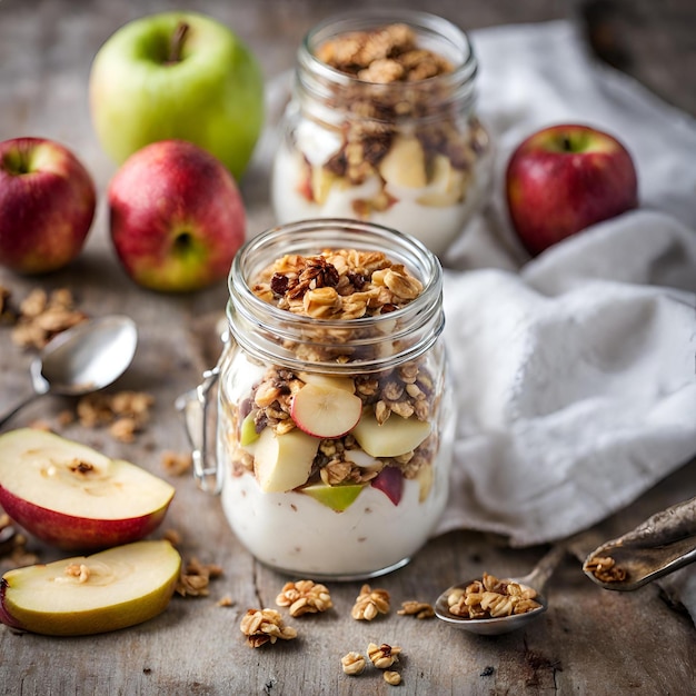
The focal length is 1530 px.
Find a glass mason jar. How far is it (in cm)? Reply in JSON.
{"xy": [331, 399], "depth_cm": 51.4}
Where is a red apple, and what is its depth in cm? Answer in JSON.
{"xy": [175, 217], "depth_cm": 67.3}
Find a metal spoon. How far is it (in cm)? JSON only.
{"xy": [514, 618], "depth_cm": 52.8}
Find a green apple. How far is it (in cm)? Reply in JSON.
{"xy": [178, 89], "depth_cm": 71.6}
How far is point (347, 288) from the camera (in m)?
0.535
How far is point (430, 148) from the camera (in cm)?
65.9
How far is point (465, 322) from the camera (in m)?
0.641
